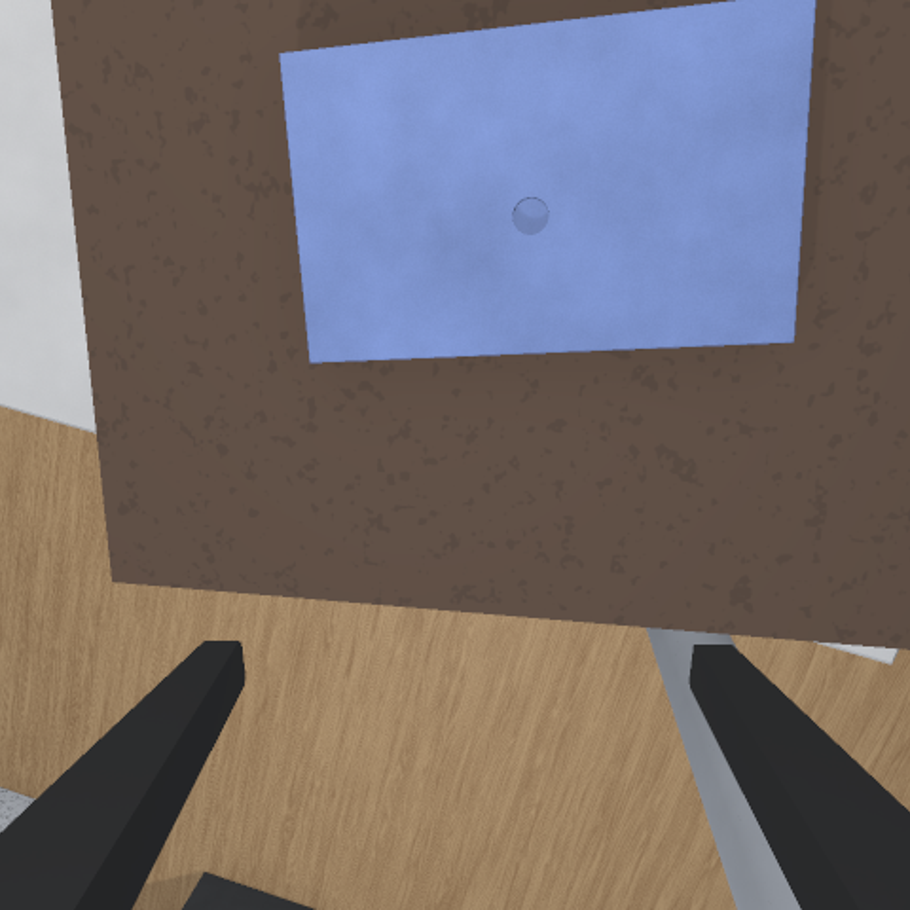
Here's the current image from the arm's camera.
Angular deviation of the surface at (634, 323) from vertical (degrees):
90 deg
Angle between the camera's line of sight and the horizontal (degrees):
75 deg
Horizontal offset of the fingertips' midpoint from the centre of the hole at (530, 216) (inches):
4 in
